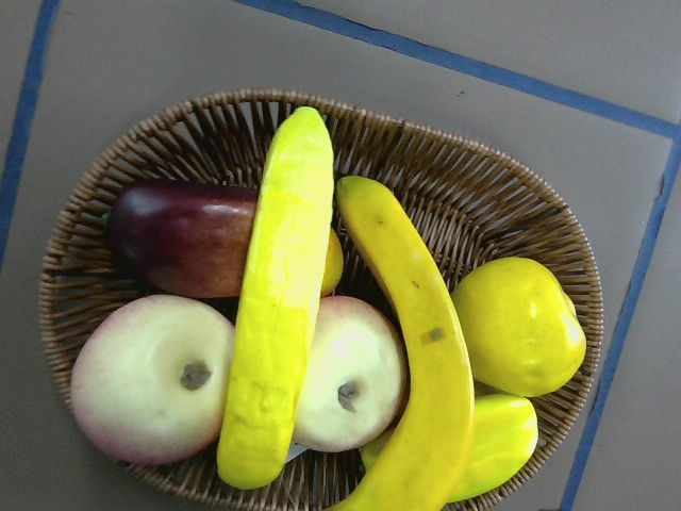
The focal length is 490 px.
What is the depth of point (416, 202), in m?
0.308
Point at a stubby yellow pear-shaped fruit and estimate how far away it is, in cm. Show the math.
Location: (526, 341)
Opposite edges: (502, 257), (539, 394)
Apparent size = √((539 − 502)² + (394 − 257)²) = 142 px
True size ≈ 7.6 cm
Distance from the camera = focal length × true size / apparent size = 490 × 7.6 / 142 = 26.2 cm
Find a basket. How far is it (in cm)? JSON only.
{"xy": [479, 207], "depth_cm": 30.2}
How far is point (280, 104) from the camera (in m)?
0.256
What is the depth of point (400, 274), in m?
0.241
